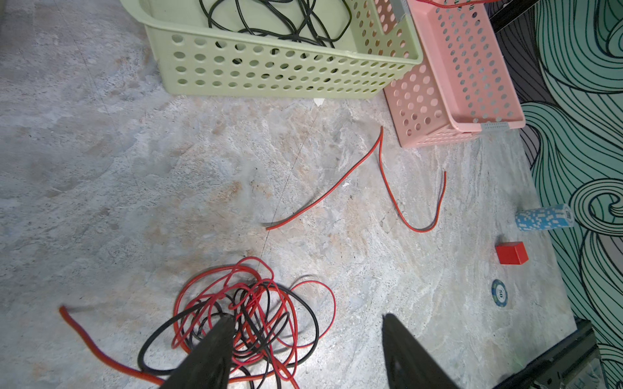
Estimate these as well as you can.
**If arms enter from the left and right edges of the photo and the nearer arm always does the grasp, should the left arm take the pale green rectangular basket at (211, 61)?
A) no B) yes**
B)

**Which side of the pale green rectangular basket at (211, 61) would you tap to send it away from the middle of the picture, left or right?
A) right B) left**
A)

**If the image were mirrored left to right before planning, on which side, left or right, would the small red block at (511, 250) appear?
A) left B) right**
A)

